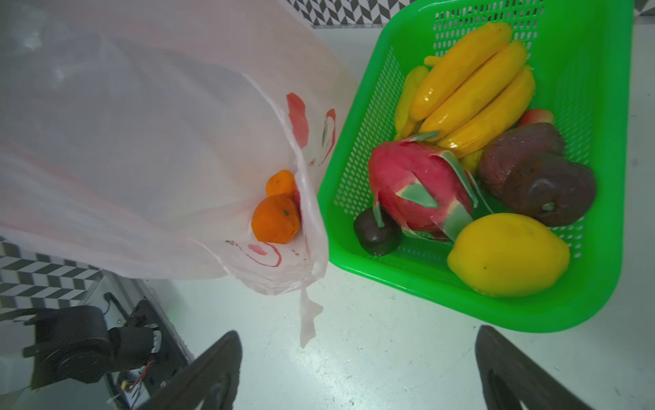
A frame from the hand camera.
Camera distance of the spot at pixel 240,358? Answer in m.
0.091 metres
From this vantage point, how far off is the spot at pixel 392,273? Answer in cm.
21.2 centimetres
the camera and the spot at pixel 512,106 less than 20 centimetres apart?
no
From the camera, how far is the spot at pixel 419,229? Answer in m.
0.246 metres
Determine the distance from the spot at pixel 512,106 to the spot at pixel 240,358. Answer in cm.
32.9 centimetres
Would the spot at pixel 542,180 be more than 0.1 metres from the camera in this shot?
yes
